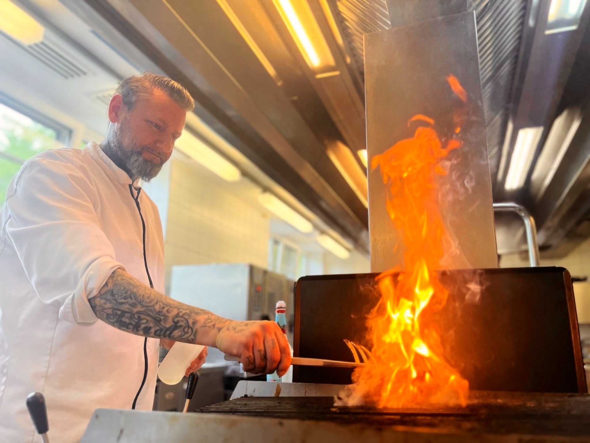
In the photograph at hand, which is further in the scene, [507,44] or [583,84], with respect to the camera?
[583,84]

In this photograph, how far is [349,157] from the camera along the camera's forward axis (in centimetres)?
333

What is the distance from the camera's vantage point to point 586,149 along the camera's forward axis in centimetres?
294

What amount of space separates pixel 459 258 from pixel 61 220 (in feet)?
3.96

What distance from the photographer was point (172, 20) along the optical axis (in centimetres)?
171

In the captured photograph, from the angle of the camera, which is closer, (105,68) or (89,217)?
(89,217)

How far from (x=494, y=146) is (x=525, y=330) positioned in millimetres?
2546

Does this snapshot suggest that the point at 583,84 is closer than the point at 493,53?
No

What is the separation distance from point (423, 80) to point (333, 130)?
129 cm

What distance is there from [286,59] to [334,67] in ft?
0.80

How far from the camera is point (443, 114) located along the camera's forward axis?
5.41 ft

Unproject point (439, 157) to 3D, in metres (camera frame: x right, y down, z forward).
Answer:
(0.52, -0.23, 1.60)

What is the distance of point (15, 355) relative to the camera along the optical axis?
1.11 metres

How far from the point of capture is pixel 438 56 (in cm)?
171

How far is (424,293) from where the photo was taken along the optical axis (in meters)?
1.38

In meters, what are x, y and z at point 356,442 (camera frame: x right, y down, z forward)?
(0.08, 0.30, 0.60)

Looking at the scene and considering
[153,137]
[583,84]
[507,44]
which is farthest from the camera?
[583,84]

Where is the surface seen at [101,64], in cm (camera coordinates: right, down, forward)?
(-135, -110, 311)

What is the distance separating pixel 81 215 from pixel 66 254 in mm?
152

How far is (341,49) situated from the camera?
7.09 ft

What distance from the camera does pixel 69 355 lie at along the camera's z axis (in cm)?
113

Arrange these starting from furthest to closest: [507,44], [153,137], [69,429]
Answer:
[507,44]
[153,137]
[69,429]

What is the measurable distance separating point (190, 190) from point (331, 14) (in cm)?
351
